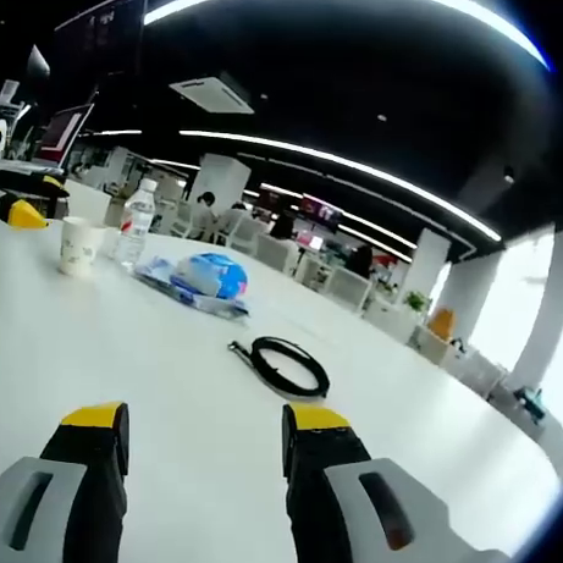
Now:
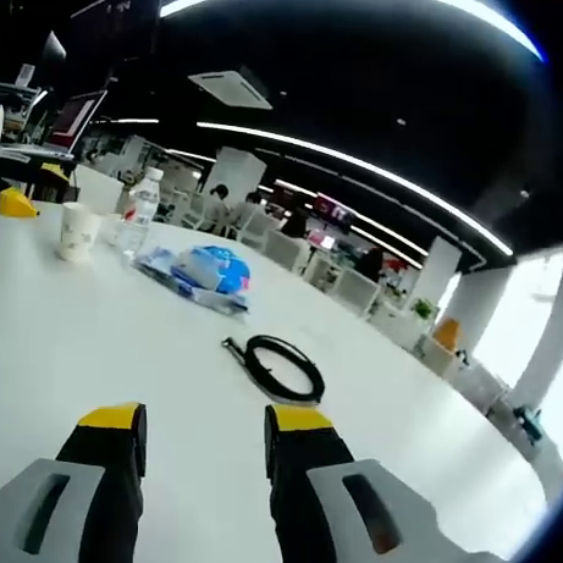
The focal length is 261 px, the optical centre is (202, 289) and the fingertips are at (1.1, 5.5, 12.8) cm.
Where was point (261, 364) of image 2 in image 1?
[268, 364]
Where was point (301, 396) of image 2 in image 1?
[308, 391]
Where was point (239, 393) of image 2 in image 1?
[249, 394]
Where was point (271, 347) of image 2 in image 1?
[275, 347]
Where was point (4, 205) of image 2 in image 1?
[14, 217]
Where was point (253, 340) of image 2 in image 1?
[257, 341]
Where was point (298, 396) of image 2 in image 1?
[305, 392]
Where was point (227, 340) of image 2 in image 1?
[233, 343]
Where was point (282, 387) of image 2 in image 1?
[290, 384]
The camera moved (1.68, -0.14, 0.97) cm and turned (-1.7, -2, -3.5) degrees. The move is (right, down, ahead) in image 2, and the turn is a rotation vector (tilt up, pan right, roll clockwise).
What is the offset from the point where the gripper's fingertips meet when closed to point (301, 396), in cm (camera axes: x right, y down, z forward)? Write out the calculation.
Match in image 1: (308, 391)
Lens distortion: too large to triangulate
Depth ≈ 27.2 cm
Right of the camera ≈ 11.5 cm
Down from the camera ≈ 12.5 cm
Offset = (right, down, depth) − fingertips = (11.5, 12.5, 27.2) − (1.1, 5.5, 12.8) = (10.4, 7.0, 14.4) cm
Would the fingertips close on that exact spot? no
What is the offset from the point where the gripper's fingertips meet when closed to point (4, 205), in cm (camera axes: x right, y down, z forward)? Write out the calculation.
Match in image 1: (14, 217)
Lens distortion: too large to triangulate
Depth ≈ 19.5 cm
Right of the camera ≈ -20.0 cm
Down from the camera ≈ -8.4 cm
Offset = (right, down, depth) − fingertips = (-20.0, -8.4, 19.5) − (1.1, 5.5, 12.8) = (-21.1, -13.9, 6.7) cm
Would the fingertips close on that exact spot? no
